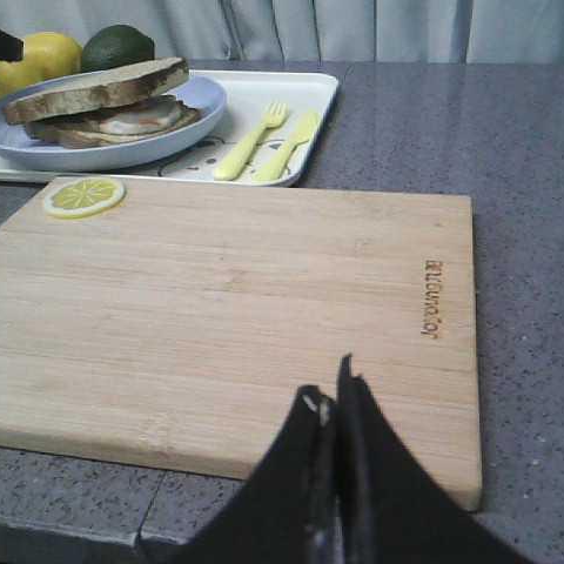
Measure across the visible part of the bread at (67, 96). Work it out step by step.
Real size ≈ 16.3 cm
Edge pixels: (1, 110), (188, 72)
Size in pixels = √((188 − 1)² + (110 − 72)²) = 191 px
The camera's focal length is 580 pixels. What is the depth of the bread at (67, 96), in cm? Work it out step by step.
Distance = focal length × real size / size in pixels = 580 × 16.3 / 191 = 49.5 cm
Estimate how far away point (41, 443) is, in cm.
27.3
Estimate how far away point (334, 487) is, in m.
0.10
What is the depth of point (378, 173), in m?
0.49
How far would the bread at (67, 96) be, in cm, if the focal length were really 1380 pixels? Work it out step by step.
Distance = focal length × real size / size in pixels = 1380 × 16.3 / 191 = 117.8 cm
